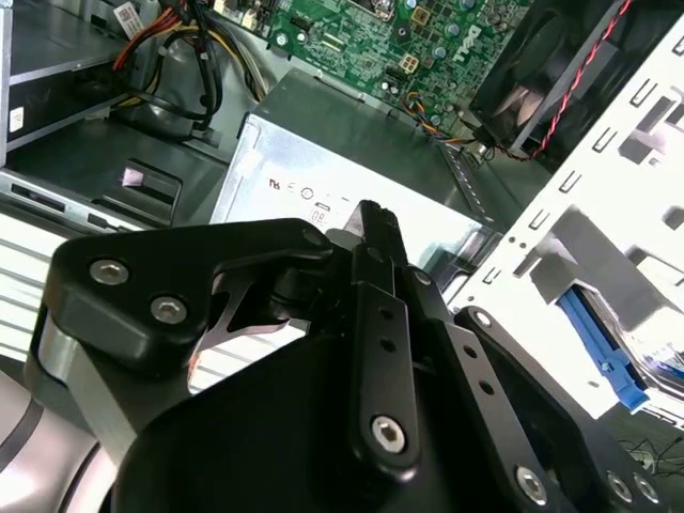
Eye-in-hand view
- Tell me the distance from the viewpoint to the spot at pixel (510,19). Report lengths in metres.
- Somewhere near 0.294 m.
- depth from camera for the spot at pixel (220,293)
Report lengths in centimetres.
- About 9.3 cm from the camera.
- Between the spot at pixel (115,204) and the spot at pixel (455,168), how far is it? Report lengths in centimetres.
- Just about 21.5 cm.
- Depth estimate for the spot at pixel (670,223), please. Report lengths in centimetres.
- Close to 38.0 cm.
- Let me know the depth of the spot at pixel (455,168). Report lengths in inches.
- Looks like 11.6 in.
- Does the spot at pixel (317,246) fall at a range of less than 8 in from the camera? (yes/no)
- Yes.
